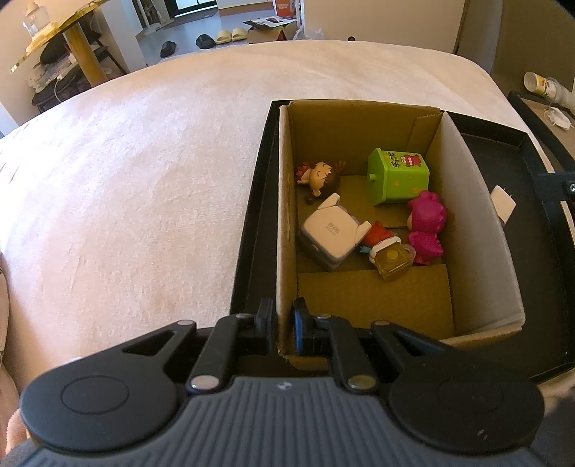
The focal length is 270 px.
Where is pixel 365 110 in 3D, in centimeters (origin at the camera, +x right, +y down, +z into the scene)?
(6.8, -11.2, 19.9)

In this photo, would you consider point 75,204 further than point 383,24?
No

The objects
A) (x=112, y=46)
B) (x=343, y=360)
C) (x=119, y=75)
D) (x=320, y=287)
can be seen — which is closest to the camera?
(x=343, y=360)

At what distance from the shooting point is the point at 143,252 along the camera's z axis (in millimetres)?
263

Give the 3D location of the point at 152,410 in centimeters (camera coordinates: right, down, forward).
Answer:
(-2.9, 3.7, 4.5)

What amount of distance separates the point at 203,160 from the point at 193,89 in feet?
0.688

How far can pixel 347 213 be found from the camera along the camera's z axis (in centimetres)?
20.3

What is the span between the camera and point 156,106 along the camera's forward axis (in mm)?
402

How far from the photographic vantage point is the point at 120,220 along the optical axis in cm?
28.7

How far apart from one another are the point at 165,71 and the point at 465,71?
0.664 m

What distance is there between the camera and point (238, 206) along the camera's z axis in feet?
0.909

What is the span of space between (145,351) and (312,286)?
160 mm

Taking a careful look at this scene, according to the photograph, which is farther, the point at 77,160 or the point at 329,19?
the point at 329,19

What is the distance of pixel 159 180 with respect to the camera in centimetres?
30.9

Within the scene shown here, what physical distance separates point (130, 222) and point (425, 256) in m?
0.317

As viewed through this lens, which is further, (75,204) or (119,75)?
(119,75)

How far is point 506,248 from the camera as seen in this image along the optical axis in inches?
4.99

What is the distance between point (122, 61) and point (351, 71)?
5.149 ft

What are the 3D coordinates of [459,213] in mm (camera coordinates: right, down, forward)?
(143, -23, 184)

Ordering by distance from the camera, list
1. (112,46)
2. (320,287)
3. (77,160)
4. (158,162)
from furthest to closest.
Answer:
(112,46) → (77,160) → (158,162) → (320,287)

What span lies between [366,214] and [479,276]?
0.121 meters

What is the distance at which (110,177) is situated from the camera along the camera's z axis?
1.077ft

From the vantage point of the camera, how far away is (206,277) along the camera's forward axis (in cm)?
24.4
